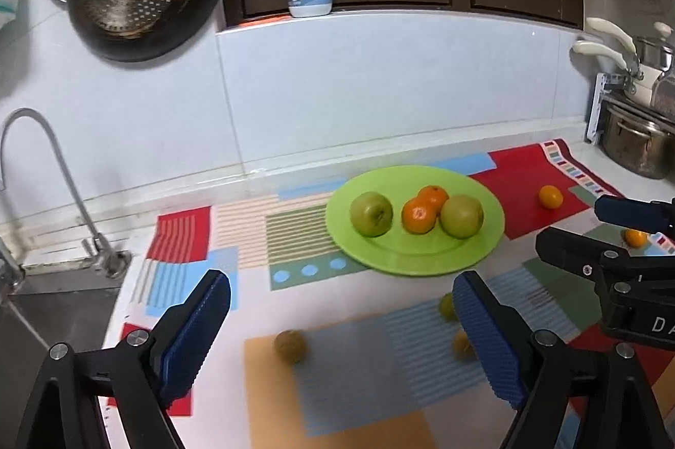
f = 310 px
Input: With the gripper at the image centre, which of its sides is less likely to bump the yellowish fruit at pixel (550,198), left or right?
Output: left
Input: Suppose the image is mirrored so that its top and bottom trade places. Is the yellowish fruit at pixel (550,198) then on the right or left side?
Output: right
